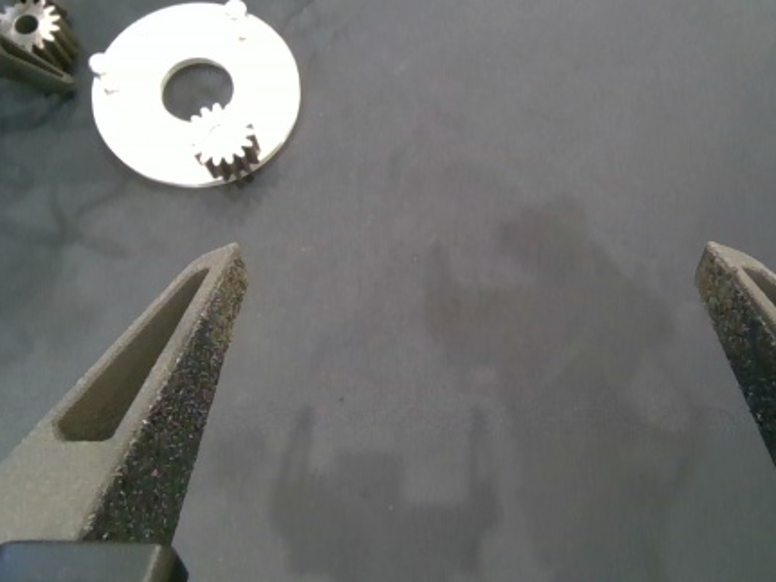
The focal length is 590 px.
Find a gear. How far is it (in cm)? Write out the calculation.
Location: (225, 146)
Edges: (191, 123), (254, 165)
Span in the image = √((254 - 191)² + (165 - 123)²) = 76 px
Real span ≈ 4.5 cm
Depth = focal length · real span / span in the image = 590 · 4.5 / 76 = 34.9 cm
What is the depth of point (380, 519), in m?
0.348
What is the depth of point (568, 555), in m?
0.350
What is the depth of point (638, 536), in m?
0.355
